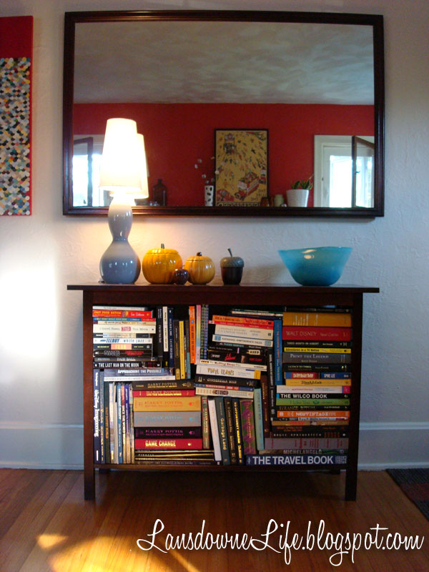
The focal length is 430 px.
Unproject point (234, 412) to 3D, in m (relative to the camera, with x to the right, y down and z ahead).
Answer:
(0.08, 0.49, 1.67)

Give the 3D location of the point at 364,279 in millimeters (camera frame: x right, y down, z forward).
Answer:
(701, -32, 2012)

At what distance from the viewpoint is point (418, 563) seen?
4.46 feet

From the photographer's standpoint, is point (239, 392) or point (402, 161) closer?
point (239, 392)

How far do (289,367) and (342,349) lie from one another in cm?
22

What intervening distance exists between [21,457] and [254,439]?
44.5 inches

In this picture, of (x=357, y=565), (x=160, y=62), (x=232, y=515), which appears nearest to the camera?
(x=357, y=565)

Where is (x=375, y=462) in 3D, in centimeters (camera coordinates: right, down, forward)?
(75, 83, 202)

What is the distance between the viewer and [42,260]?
79.0 inches

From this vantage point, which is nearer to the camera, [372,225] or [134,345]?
[134,345]

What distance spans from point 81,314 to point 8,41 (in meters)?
1.28

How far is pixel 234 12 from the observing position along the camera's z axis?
189 centimetres

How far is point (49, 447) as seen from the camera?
2014mm

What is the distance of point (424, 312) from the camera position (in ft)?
6.67

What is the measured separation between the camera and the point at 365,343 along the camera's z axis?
6.60 feet

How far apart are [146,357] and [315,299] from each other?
691 millimetres

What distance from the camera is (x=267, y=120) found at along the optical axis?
76.4 inches

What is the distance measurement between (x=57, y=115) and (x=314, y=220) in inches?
50.2

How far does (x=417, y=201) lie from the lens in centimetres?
200

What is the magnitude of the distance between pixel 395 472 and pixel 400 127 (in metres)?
1.58

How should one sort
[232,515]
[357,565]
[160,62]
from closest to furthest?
[357,565] → [232,515] → [160,62]

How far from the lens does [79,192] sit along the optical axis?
6.42ft

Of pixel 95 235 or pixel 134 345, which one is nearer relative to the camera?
pixel 134 345
